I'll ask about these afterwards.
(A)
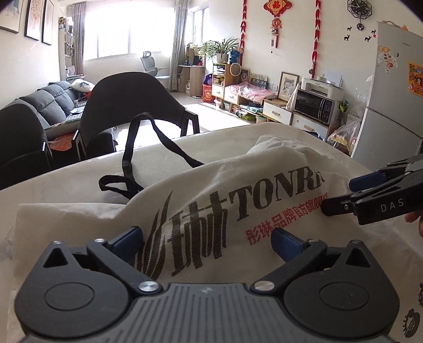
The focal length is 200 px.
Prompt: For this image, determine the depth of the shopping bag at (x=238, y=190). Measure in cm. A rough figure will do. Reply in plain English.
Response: Approximately 16 centimeters.

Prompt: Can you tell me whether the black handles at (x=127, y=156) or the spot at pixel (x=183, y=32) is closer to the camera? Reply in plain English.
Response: The black handles at (x=127, y=156), by the look of it.

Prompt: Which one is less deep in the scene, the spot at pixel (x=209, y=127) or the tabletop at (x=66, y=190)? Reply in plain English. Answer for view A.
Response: That would be the tabletop at (x=66, y=190).

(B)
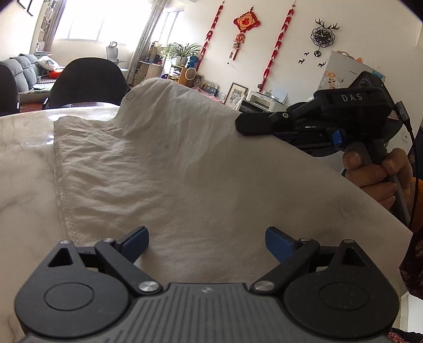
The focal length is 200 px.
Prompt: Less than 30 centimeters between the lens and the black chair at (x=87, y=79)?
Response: no

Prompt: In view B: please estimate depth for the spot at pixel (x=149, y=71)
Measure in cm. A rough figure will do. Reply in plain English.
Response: It's about 373 centimeters away.

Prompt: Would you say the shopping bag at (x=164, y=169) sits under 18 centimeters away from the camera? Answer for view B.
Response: no

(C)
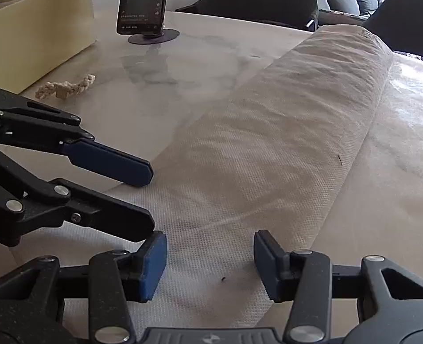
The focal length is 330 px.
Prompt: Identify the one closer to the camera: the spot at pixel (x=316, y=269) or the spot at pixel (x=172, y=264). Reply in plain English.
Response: The spot at pixel (x=316, y=269) is closer to the camera.

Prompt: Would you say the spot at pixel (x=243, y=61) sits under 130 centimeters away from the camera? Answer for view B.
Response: no

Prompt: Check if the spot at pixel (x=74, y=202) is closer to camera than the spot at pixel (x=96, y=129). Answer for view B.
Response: yes

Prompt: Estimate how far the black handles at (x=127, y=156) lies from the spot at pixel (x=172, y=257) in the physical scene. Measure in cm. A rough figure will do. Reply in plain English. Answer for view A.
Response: ~17 centimeters

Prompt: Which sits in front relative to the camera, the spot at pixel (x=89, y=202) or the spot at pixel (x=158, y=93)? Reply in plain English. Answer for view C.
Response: The spot at pixel (x=89, y=202), I think.

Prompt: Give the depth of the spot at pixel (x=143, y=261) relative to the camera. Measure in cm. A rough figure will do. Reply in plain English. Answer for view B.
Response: About 13 centimeters from the camera.

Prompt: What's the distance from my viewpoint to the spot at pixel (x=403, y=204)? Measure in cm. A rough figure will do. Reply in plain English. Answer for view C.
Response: Its depth is about 21 centimeters.

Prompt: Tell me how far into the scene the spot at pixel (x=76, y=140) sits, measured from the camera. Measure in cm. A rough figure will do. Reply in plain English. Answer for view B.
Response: Roughly 22 centimeters.

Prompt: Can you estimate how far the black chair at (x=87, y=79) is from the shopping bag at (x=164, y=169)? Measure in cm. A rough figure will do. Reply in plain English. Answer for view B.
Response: It comes to 96 centimeters.

